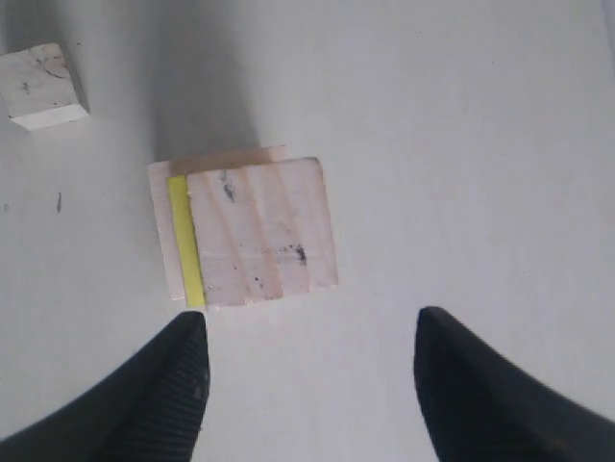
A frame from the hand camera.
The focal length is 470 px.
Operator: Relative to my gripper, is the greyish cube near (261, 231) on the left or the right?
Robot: left
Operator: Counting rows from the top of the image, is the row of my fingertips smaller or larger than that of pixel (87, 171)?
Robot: larger
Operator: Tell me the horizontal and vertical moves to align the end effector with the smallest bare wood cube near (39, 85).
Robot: 17.0 cm to the left, 4.3 cm up
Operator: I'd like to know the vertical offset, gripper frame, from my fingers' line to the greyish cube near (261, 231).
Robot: 0.5 cm up
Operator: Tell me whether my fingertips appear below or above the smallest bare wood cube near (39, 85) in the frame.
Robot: below
